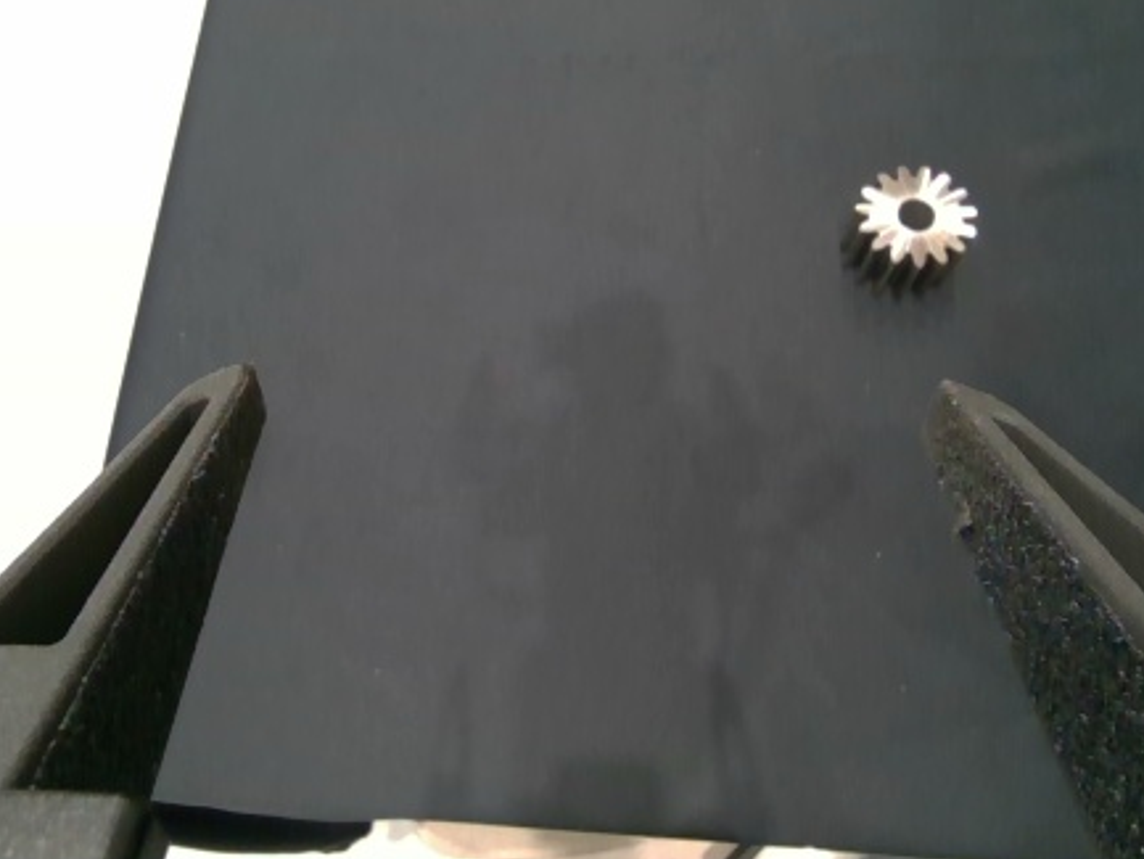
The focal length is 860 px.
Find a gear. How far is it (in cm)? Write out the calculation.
Location: (902, 247)
Edges: (892, 287), (932, 172)
Apparent size = sqrt((932 - 892)**2 + (287 - 172)**2) = 122 px
True size ~ 5.3 cm
Depth = focal length * true size / apparent size = 860 * 5.3 / 122 = 37.4 cm
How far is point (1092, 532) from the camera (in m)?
0.099
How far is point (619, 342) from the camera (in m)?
0.404
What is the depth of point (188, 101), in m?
0.475
